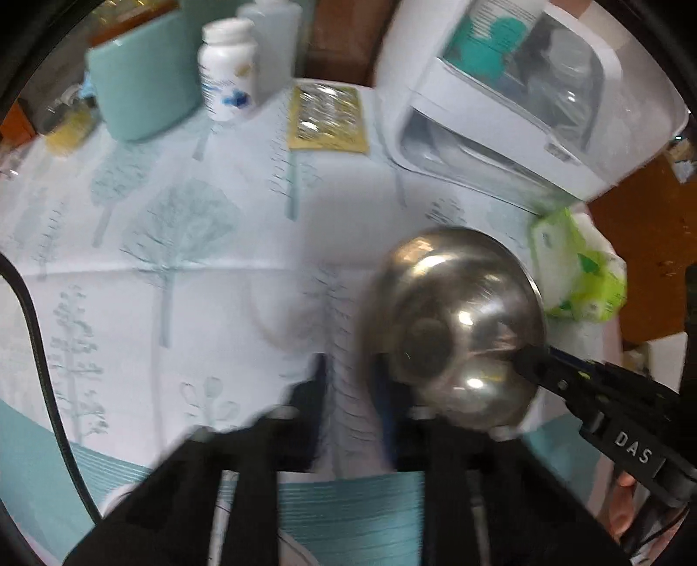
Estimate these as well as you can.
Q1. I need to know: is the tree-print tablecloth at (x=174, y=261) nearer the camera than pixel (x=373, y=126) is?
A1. yes

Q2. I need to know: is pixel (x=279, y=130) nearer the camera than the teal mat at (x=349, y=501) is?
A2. no

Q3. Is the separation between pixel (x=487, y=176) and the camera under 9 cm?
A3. no

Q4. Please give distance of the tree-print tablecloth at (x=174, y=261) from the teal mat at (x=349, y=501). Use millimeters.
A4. about 200 mm

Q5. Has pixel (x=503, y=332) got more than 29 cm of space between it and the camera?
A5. no

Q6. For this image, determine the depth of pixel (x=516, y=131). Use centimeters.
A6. about 12.8 cm

